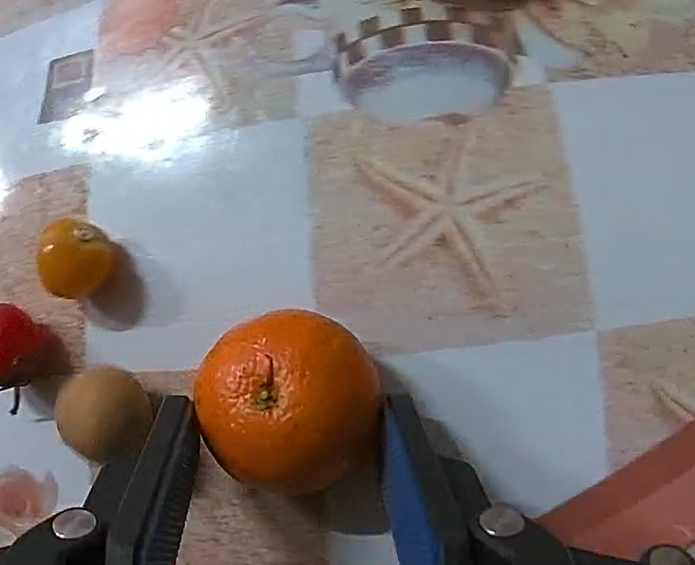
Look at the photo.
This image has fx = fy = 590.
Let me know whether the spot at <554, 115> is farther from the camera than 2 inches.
yes

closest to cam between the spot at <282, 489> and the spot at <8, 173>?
the spot at <282, 489>

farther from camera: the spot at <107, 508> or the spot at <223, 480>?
the spot at <223, 480>

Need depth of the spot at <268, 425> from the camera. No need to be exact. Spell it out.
four inches

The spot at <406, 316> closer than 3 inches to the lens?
no

